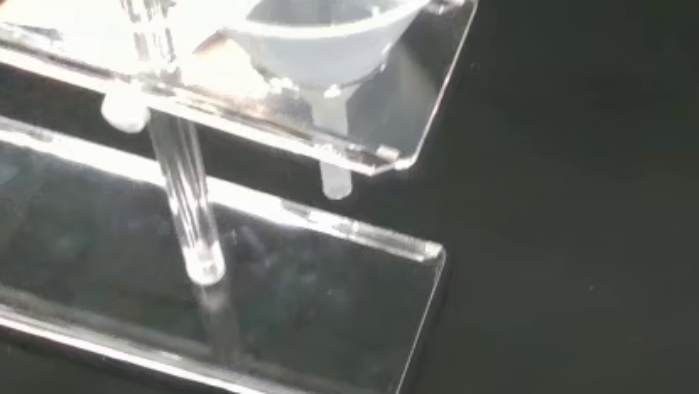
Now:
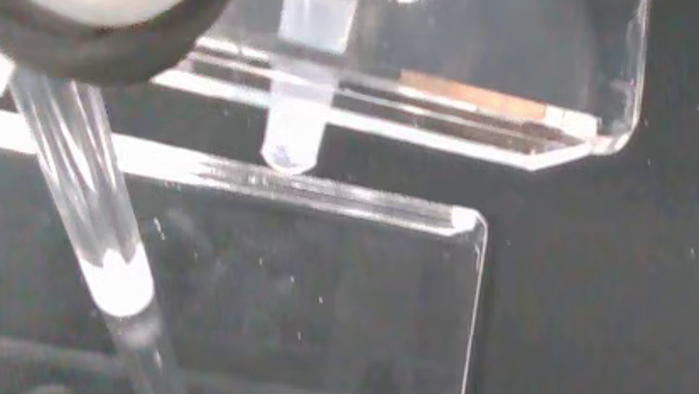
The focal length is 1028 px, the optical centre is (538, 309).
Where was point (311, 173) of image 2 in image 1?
[338, 211]
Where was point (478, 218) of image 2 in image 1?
[441, 250]
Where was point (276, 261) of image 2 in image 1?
[304, 264]
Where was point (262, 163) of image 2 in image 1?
[306, 204]
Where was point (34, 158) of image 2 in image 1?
[166, 189]
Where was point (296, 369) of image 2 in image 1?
[307, 330]
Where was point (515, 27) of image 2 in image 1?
[376, 113]
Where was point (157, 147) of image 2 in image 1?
[242, 189]
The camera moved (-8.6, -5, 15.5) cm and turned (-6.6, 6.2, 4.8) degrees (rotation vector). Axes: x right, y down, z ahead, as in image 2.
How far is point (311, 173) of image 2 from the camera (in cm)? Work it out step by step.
In image 1: (338, 211)
Lens distortion: small
With the camera's turn undone = (338, 211) rotated by (6.6, -6.2, -4.8) degrees = (202, 108)
Disparity in x = 202 - 311 = -109 px
Pixels from centre = 202 - 538 = -336 px
Depth = (focal length * move right - pixels from centre * move ahead) / disparity = (1028 * (-8.6) - (-336) * 15.5) / (-109) = (-8840.8 - (-5208)) / (-109) = -3632.8 / (-109) = 33.3 cm
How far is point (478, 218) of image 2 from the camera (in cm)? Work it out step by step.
In image 1: (441, 250)
Lens distortion: small
With the camera's turn undone = (441, 250) rotated by (6.6, -6.2, -4.8) degrees = (315, 141)
Disparity in x = 315 - 478 = -163 px
Pixels from centre = 315 - 538 = -223 px
Depth = (focal length * move right - pixels from centre * move ahead) / disparity = (1028 * (-8.6) - (-223) * 15.5) / (-163) = (-8840.8 - (-3456.5)) / (-163) = -5384.3 / (-163) = 33.0 cm
